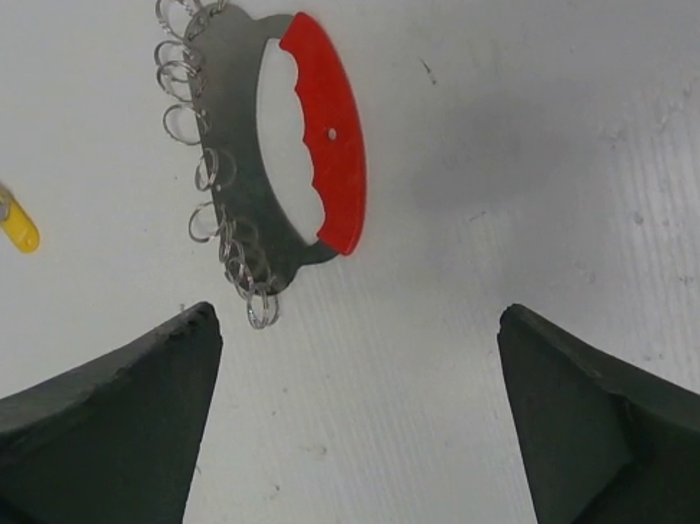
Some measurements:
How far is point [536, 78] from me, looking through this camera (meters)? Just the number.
0.236

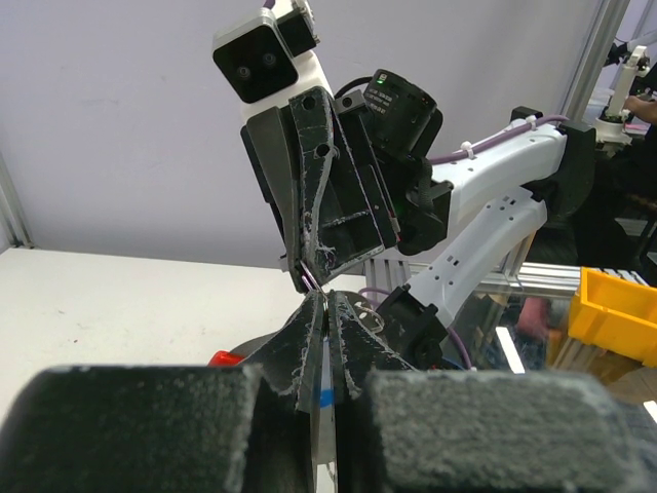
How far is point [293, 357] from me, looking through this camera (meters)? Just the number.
0.084

